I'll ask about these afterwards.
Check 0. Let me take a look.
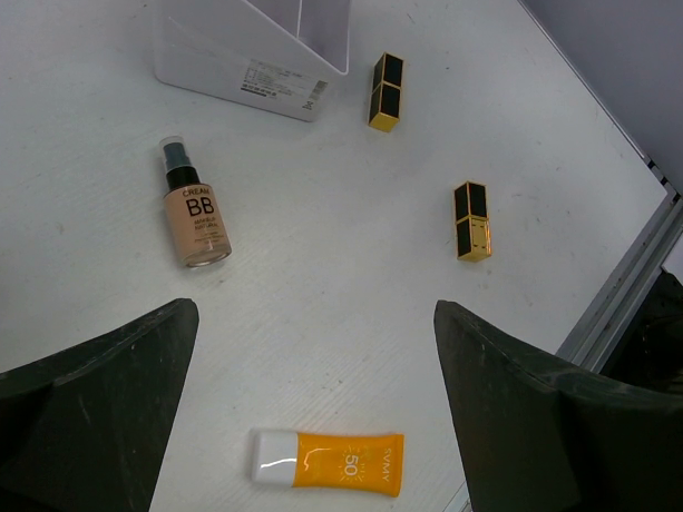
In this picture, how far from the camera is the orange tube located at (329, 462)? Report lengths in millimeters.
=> 304 mm.
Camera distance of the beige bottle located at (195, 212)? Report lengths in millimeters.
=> 301 mm.
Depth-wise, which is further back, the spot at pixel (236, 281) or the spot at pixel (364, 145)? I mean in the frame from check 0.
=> The spot at pixel (364, 145).
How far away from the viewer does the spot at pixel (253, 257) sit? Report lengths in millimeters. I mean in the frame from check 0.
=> 344 mm.
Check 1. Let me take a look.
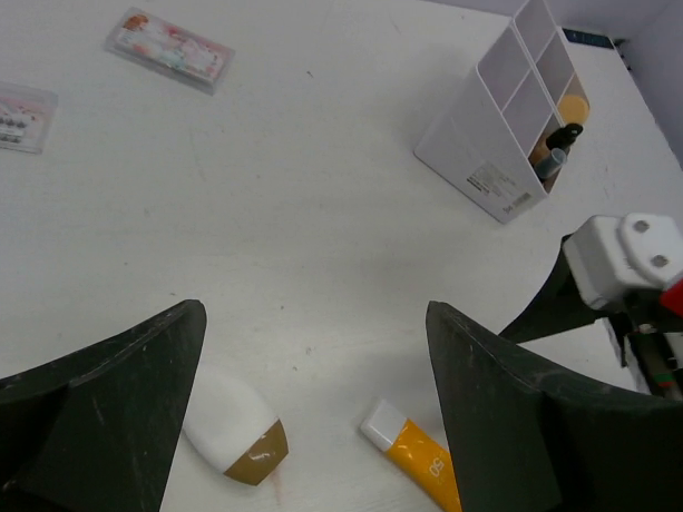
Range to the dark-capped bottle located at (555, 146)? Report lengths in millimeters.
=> 483 mm.
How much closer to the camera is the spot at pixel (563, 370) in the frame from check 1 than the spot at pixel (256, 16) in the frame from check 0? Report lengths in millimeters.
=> 197 mm.
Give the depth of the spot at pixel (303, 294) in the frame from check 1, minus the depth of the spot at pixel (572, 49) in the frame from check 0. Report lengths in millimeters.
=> -220 mm.
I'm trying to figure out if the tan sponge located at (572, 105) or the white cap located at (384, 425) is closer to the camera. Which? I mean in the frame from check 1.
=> The white cap.
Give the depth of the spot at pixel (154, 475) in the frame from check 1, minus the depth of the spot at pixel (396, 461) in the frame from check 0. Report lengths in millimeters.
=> -222 mm.
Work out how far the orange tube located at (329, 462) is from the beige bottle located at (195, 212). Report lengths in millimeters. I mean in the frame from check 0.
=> 199 mm.
